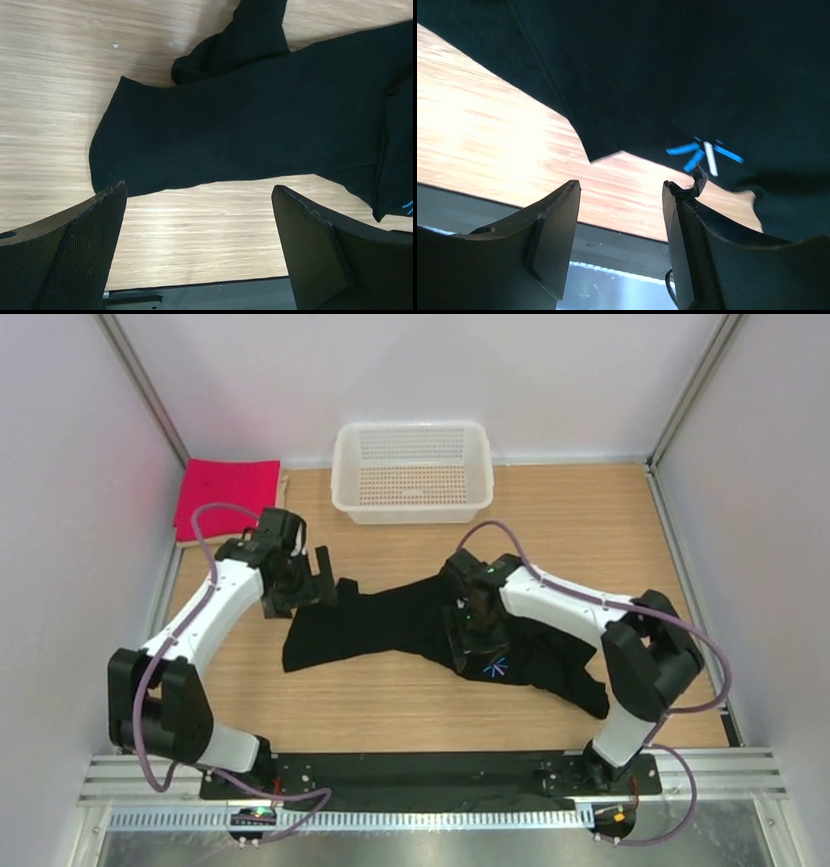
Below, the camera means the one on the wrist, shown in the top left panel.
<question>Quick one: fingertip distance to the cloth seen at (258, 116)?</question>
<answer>0.110 meters</answer>
